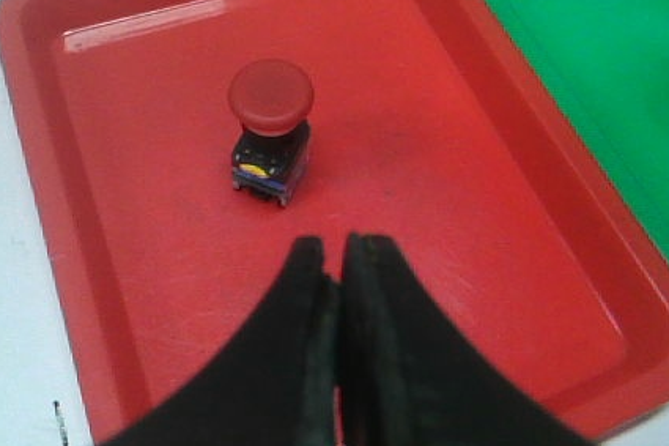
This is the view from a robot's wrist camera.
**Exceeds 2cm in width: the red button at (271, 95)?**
Yes.

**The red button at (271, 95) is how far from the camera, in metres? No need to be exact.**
0.34m.

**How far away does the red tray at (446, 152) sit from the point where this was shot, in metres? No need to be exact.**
0.42m.

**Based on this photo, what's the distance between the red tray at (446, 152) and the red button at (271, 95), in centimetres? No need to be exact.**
12cm.

